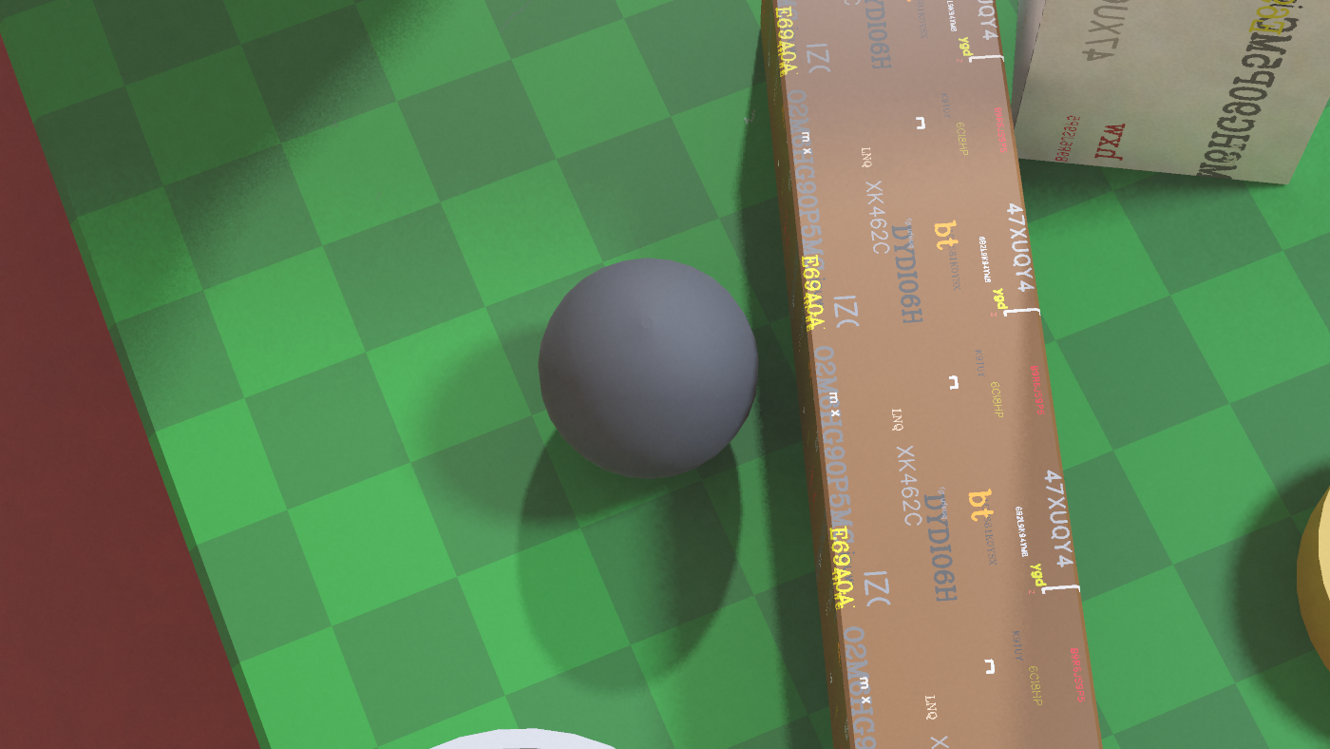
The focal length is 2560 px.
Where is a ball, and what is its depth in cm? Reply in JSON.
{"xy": [648, 368], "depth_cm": 47.5}
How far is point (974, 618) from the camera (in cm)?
45.8
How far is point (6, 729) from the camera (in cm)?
122.2
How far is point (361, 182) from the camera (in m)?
0.537
